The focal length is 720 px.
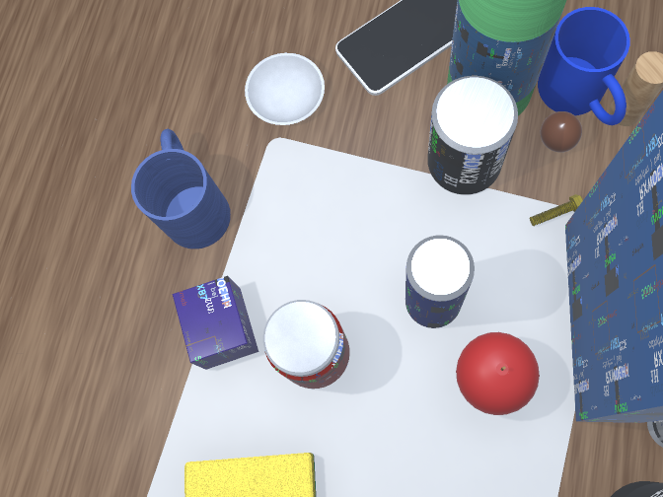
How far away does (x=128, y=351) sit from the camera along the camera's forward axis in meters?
0.70

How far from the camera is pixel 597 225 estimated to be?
0.58 metres

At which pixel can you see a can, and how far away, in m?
[471,133], 0.609 m

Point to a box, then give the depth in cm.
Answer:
(215, 322), 64.3 cm

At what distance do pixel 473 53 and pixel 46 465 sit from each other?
53.4cm

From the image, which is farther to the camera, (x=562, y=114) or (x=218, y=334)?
(x=562, y=114)

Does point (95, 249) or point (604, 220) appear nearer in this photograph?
point (604, 220)

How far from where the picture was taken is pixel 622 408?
0.51m

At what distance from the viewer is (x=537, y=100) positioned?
733 millimetres

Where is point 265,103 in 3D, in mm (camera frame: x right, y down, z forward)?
(-68, -151, 754)

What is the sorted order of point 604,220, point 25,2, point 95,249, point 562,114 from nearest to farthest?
point 604,220 → point 562,114 → point 95,249 → point 25,2

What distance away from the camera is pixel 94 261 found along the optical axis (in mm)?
728

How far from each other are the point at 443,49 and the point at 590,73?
0.17 meters

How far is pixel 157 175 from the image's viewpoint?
0.68m

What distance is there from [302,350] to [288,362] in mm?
14

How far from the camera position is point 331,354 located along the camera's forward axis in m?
0.58

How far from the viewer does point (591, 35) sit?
0.69m

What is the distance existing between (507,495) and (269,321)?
0.862 feet

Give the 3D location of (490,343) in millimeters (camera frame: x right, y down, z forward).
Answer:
(136, 81, 610)

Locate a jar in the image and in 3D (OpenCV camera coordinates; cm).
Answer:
[306, 344], at (-2.0, 7.7, 58.0)
